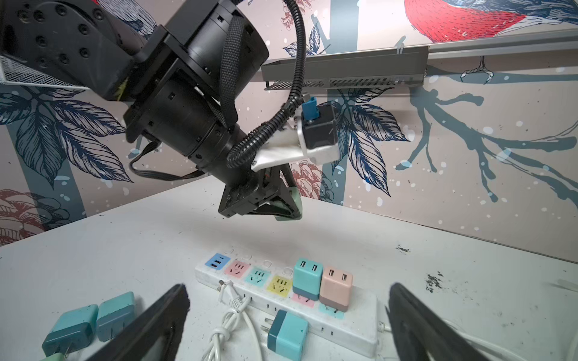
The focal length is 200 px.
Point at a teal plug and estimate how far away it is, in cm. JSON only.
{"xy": [287, 331], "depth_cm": 26.2}
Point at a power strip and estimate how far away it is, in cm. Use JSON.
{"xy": [235, 265], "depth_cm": 36.4}
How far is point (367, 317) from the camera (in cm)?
27.8
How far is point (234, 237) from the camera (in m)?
0.493
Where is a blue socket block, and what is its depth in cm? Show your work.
Location: (308, 269)
Opposite edges: (293, 277), (320, 281)
Apparent span = √((320 - 293)² + (281 - 277)²) = 27 px
Real span ≈ 4.0 cm
Depth = focal length × real span / apparent span = 200 × 4.0 / 27 = 29.6 cm
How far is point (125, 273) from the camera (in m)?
0.383
